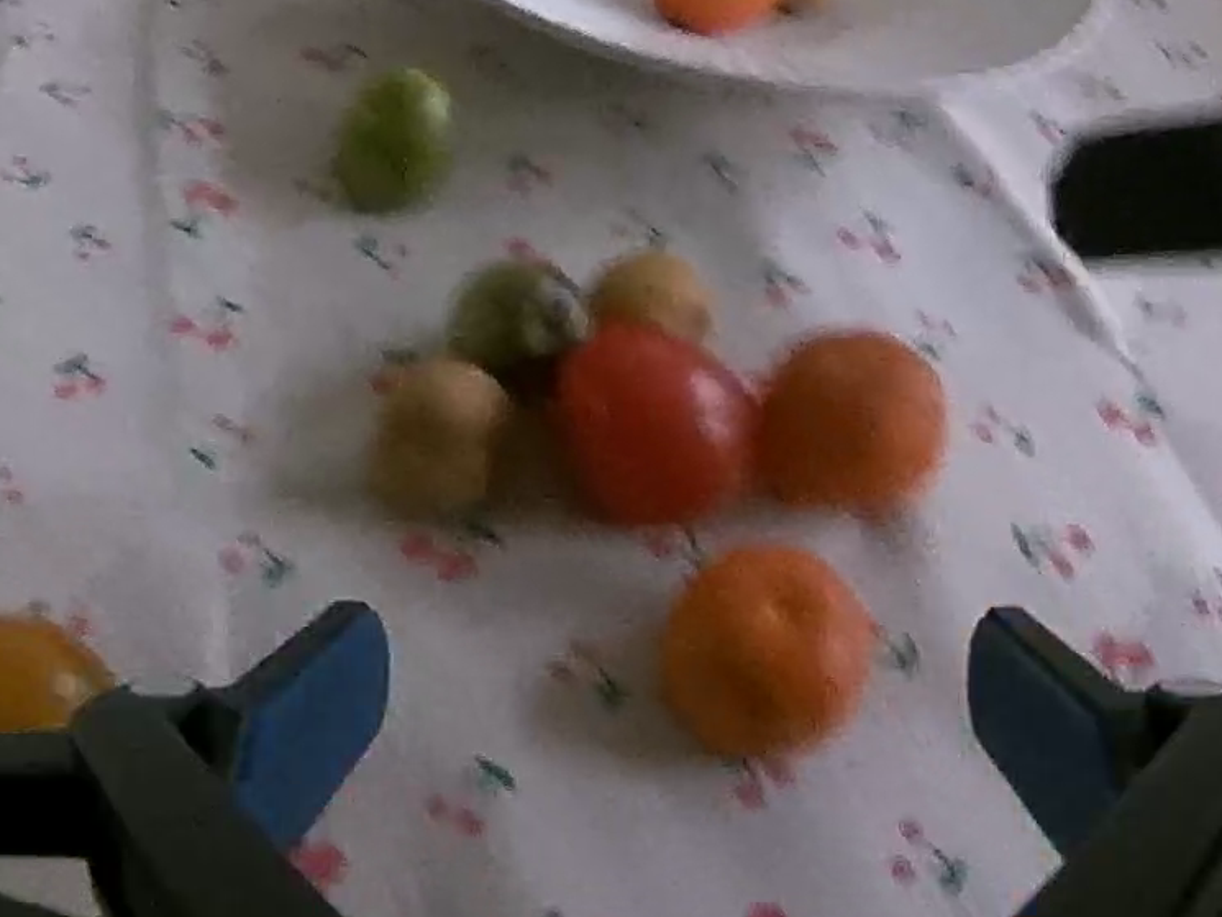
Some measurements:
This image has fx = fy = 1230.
Question: Suppose the orange fruit at pixel column 763, row 645 gets carried past the green fruit at pixel column 389, row 164 to its far side. Would it go left or right across the image?
Answer: left

Question: Is it accurate to tell a viewer of this photo that the orange fruit at pixel column 763, row 645 sits on the left side of the green fruit at pixel column 389, row 164?
Answer: no

